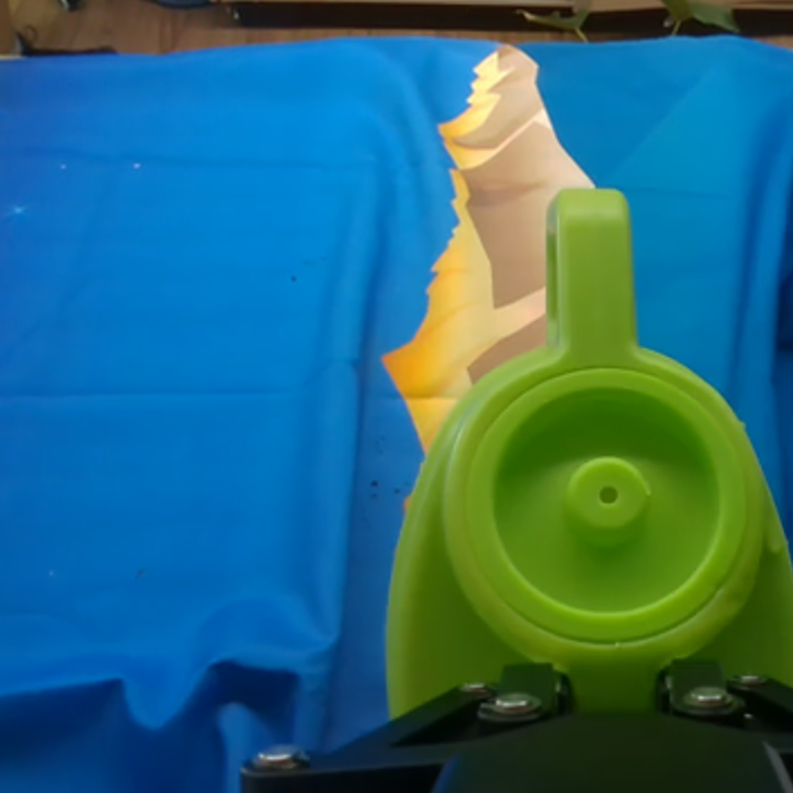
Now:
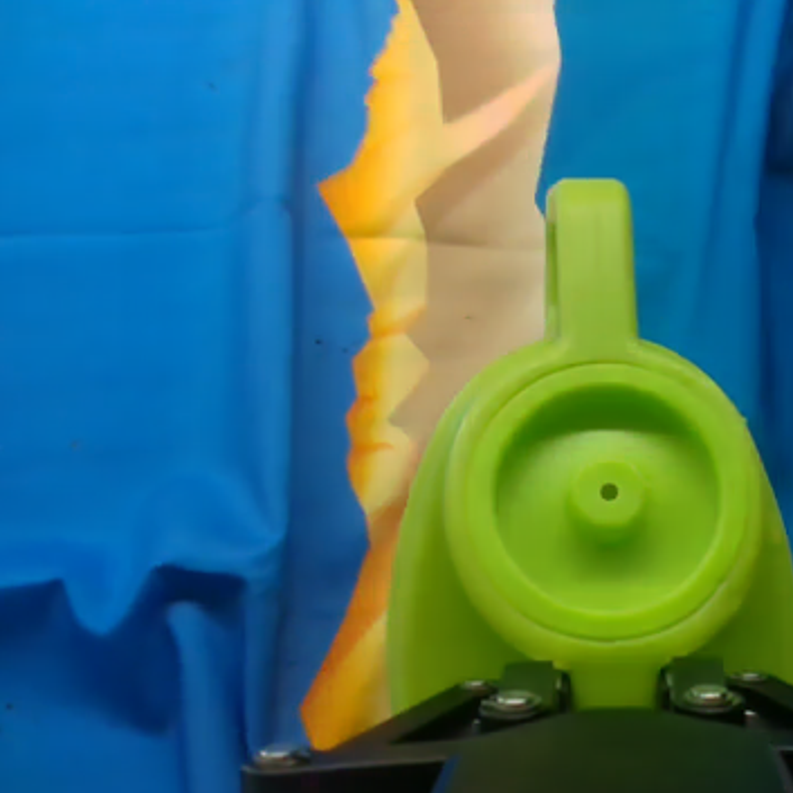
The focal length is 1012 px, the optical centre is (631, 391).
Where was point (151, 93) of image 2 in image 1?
[244, 284]
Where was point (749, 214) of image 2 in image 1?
[764, 376]
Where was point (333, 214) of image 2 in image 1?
[394, 380]
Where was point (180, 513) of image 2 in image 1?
[237, 623]
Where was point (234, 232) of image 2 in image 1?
[306, 392]
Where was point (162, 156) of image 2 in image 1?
[249, 332]
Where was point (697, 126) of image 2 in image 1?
[715, 311]
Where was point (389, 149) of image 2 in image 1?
[446, 328]
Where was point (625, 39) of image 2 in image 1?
[652, 247]
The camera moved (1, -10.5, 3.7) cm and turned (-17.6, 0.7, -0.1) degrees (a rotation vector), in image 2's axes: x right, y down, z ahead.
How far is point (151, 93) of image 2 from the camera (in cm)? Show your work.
Match in image 1: (244, 284)
Lens distortion: small
With the camera's turn undone = (244, 284) rotated by (17.6, -0.7, 0.1) degrees = (196, -54)
Disparity in y = -54 - 93 = -147 px
Pixels from centre = -54 - 391 = -445 px
Depth = (focal length · move down - pixels from centre · move ahead) / disparity = (1012 · (-10.5) - (-445) · 3.7) / (-147) = (-10626 - (-1646.5)) / (-147) = -8979.5 / (-147) = 61.1 cm
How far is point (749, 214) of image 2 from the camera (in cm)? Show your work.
Match in image 1: (764, 376)
Lens distortion: small
With the camera's turn undone = (764, 376) rotated by (17.6, -0.7, 0.1) degrees = (758, 54)
Disparity in y = 54 - 214 = -160 px
Pixels from centre = 54 - 391 = -337 px
Depth = (focal length · move down - pixels from centre · move ahead) / disparity = (1012 · (-10.5) - (-337) · 3.7) / (-160) = (-10626 - (-1246.9)) / (-160) = -9379.1 / (-160) = 58.6 cm
